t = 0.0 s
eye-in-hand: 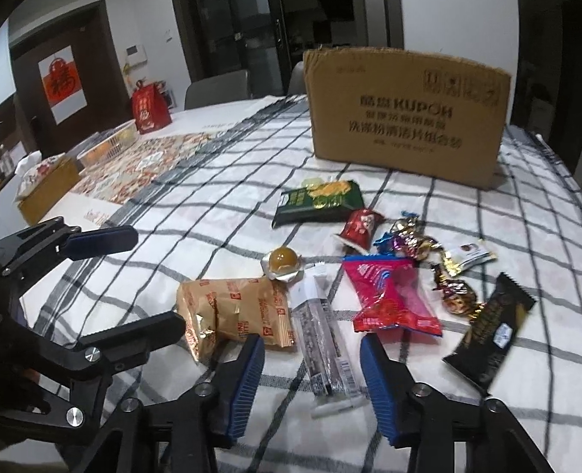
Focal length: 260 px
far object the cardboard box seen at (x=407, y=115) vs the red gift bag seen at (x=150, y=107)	the red gift bag
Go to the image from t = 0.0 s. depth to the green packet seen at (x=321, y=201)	0.253 m
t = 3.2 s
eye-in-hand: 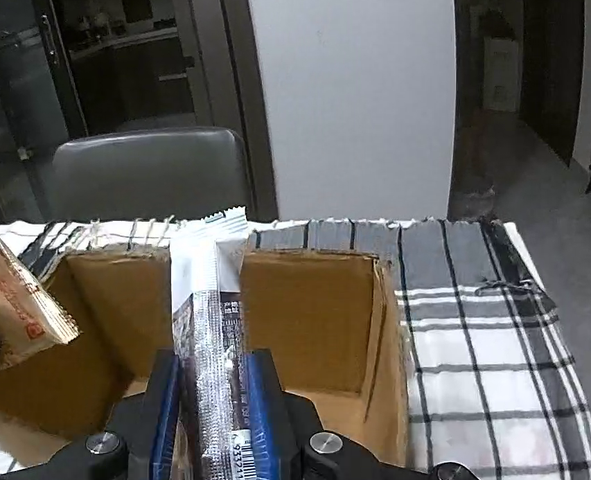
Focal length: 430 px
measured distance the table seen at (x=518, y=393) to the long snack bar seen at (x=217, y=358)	0.336 m
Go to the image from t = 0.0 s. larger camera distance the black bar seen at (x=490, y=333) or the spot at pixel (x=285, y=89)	the spot at pixel (x=285, y=89)
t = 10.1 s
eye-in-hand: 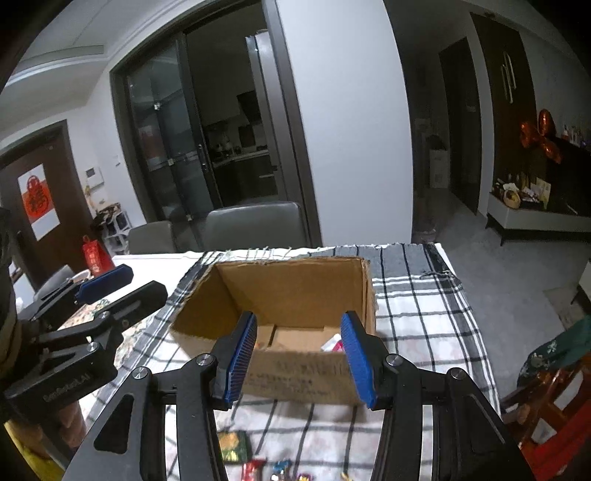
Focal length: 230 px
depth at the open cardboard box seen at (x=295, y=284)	0.339 m
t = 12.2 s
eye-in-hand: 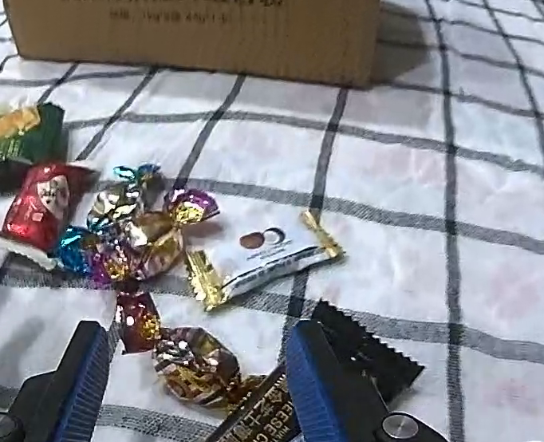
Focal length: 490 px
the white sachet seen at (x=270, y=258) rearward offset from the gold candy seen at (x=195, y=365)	0.040 m
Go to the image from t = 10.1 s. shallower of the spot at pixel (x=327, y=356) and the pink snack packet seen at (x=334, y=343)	the spot at pixel (x=327, y=356)
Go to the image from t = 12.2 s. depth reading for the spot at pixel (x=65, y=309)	0.174 m
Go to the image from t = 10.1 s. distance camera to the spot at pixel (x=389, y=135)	1.055 m
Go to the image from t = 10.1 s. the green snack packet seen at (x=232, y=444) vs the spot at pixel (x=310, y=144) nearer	the green snack packet seen at (x=232, y=444)
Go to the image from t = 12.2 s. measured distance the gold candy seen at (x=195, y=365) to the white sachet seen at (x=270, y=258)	0.054 m
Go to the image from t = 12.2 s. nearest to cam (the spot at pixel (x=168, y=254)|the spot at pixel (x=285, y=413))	the spot at pixel (x=285, y=413)
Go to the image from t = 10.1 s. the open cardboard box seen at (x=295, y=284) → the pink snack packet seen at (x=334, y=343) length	0.110 m
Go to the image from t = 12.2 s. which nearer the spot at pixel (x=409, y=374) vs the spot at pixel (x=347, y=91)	the spot at pixel (x=409, y=374)
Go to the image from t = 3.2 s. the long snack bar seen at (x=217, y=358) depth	0.115 m
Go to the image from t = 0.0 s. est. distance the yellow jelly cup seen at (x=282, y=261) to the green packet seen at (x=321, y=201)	0.082 m
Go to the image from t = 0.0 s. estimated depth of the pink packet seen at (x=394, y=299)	0.149 m
